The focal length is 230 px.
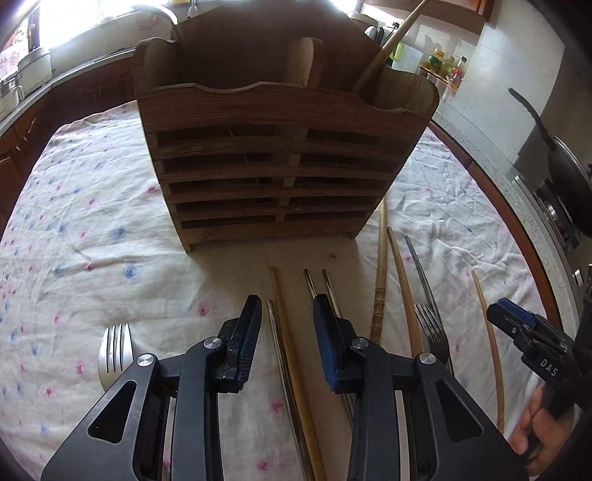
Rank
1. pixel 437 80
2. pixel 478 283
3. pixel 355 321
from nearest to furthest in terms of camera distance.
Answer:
pixel 355 321
pixel 478 283
pixel 437 80

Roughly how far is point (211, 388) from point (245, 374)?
16 millimetres

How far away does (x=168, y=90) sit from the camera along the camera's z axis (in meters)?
0.065

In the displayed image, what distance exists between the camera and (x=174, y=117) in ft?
0.247

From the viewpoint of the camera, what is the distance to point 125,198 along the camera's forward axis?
0.170 meters

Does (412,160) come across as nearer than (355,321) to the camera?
No

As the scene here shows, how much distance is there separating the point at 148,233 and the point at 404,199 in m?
0.259

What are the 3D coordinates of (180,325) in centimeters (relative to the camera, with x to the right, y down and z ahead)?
(-6.5, 5.2, 12.5)

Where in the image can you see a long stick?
(384,48)

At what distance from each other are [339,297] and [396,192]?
0.156m

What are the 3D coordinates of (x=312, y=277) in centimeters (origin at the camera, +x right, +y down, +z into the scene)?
(2.0, 2.4, 16.1)

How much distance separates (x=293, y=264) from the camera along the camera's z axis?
163 mm

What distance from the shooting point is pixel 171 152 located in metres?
0.089

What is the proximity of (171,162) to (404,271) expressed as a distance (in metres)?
0.185

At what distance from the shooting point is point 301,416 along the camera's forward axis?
0.105 m

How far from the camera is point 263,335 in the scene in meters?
0.132

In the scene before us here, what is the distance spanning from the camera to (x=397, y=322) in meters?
0.150
